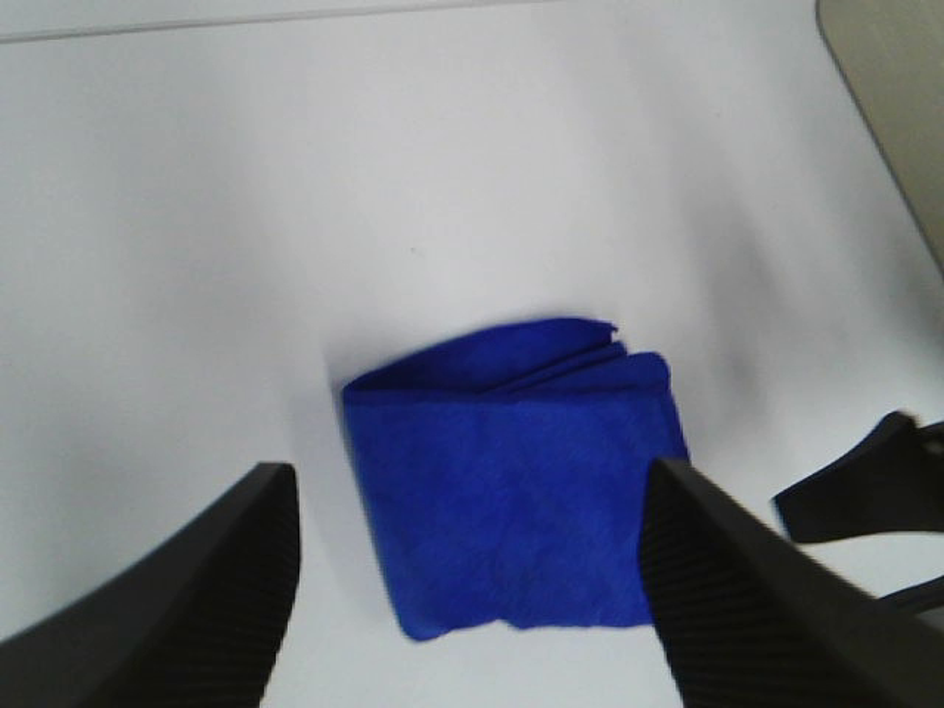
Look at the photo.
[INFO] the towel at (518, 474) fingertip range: 22 cm
